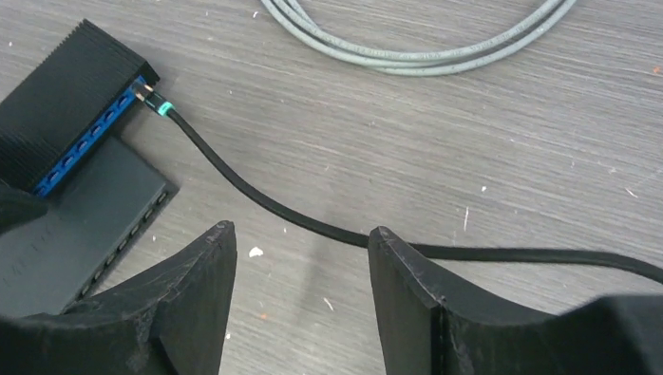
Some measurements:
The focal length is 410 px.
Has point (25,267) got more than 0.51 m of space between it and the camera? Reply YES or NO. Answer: NO
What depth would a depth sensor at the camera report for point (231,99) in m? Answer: 0.327 m
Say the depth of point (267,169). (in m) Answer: 0.314 m
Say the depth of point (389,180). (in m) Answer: 0.304 m
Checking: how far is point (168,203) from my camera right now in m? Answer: 0.314 m
